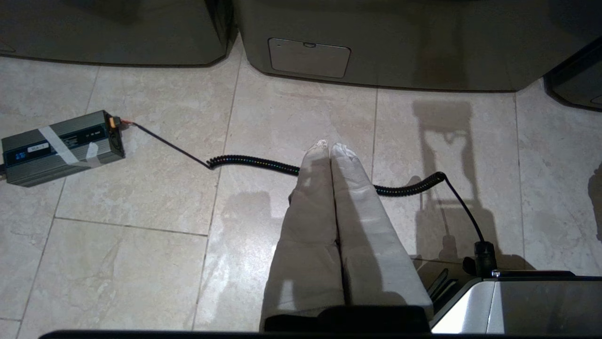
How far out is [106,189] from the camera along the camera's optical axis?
2.176ft

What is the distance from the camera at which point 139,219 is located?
0.649m

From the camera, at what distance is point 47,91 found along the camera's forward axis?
0.711 m

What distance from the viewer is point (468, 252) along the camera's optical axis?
64.0 centimetres

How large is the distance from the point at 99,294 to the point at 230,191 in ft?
1.075

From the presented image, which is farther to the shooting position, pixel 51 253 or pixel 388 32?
pixel 51 253

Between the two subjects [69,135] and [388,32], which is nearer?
[388,32]

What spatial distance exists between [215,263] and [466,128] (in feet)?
2.062

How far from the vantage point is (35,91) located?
2.334 feet

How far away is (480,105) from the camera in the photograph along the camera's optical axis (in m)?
0.718

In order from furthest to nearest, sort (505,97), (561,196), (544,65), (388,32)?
(505,97), (561,196), (544,65), (388,32)

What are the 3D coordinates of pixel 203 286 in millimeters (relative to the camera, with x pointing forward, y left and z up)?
(620, 196, -231)

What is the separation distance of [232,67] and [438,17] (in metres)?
0.449

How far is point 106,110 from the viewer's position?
0.700m

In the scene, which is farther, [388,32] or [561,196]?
[561,196]

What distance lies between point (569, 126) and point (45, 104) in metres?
1.208

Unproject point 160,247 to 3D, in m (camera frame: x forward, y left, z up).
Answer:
(0.637, 0.291, -0.157)

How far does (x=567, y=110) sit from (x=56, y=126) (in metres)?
1.141

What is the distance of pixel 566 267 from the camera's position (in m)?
0.635

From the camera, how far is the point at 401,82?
0.682 metres

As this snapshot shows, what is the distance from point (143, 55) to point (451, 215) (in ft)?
2.464

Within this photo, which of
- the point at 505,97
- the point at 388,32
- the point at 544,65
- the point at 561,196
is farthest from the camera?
the point at 505,97

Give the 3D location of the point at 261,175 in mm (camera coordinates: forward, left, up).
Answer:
(672, 87, -7)
